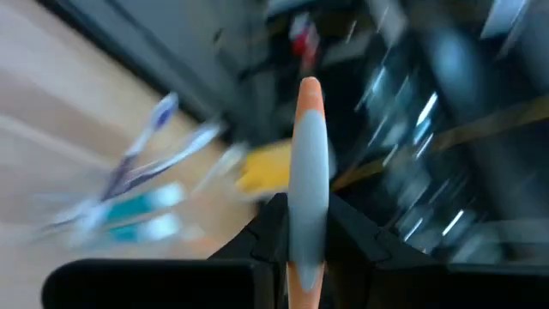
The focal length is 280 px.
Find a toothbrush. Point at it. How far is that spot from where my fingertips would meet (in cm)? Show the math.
Where the fingertips would meet: pixel (302, 205), depth ~ 11.0 cm
Toothbrush: pixel (310, 174), depth ~ 9.4 cm
Ahead = object depth - fingertip depth = 9.4 - 11.0 = -1.6 cm
Right of the fingertips ~ 0.1 cm
Down from the fingertips ~ -1.3 cm
Distance = sqrt(ahead**2 + right**2 + down**2) = sqrt((-1.6)**2 + 0.1**2 + (-1.3)**2) = 2.1 cm
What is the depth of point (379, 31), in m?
3.663
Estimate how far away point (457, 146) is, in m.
3.025
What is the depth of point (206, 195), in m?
0.535
